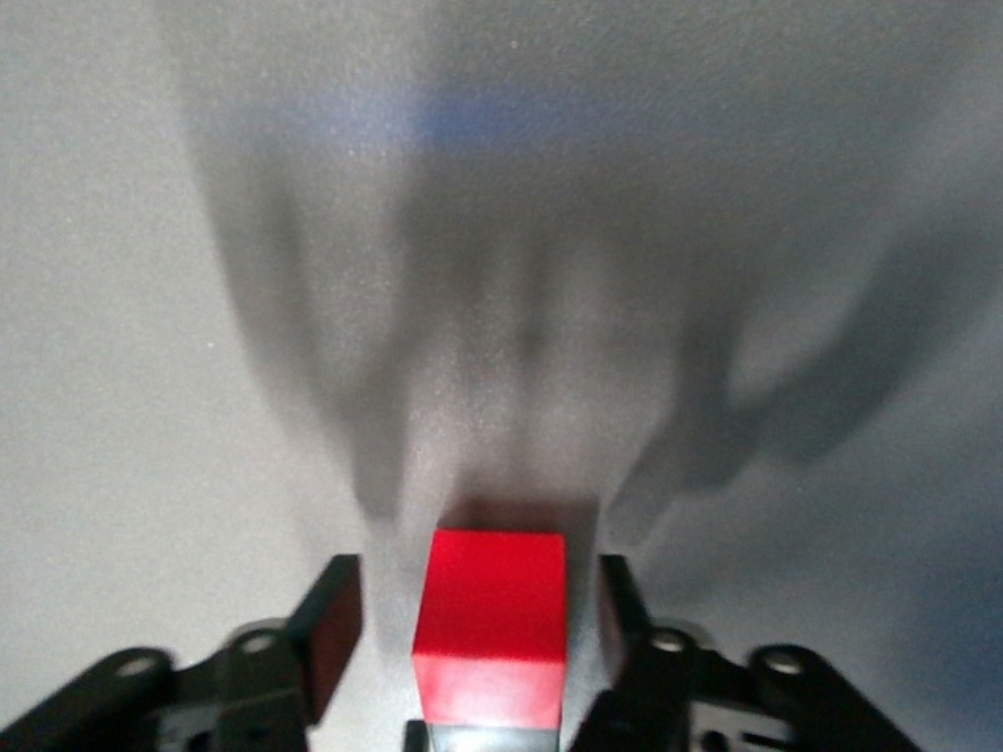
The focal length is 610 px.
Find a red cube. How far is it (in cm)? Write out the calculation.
Pixel: (492, 619)
Opposite edges: (416, 626), (567, 632)
Size in the image = sqrt((567 - 416)**2 + (632 - 626)**2) = 151 px
True size ~ 3.2 cm
Depth = focal length * true size / size in the image = 610 * 3.2 / 151 = 12.9 cm
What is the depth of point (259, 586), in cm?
17.4
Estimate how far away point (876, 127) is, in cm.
9.4
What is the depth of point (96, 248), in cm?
11.1
